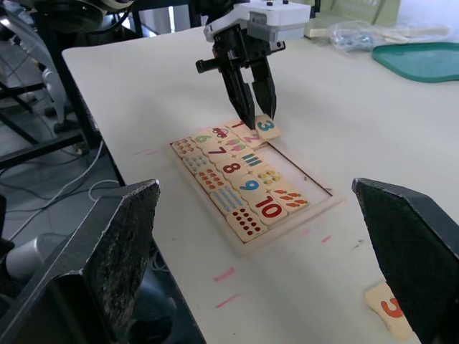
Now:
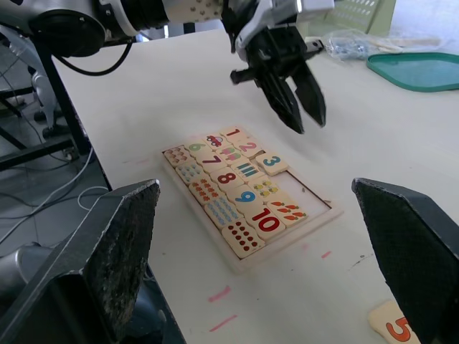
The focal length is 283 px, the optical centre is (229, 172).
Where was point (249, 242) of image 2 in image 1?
[253, 227]
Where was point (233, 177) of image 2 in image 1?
[238, 167]
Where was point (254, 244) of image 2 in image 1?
[257, 229]
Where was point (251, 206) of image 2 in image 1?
[255, 193]
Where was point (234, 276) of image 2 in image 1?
[238, 258]
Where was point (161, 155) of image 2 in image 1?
[168, 146]
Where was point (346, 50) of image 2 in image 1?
[351, 41]
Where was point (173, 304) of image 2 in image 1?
[181, 284]
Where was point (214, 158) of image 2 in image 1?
[219, 148]
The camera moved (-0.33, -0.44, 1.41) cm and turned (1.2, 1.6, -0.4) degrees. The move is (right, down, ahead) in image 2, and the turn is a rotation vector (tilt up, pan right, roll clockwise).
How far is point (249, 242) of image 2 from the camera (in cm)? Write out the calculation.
Same point in image 1: (253, 227)
Lens distortion: small
With the camera's turn undone = (253, 227) rotated by (-1.2, -1.6, 0.4) degrees = (245, 233)
Shift in y = 233 − 242 = -9 px, too small to triangulate
Estimated depth ≈ 25.0 cm
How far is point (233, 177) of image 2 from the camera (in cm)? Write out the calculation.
Same point in image 1: (238, 167)
Lens distortion: small
With the camera's turn undone = (238, 167) rotated by (-1.2, -1.6, 0.4) degrees = (230, 173)
Shift in y = 173 − 177 = -4 px, too small to triangulate
Estimated depth ≈ 31.7 cm
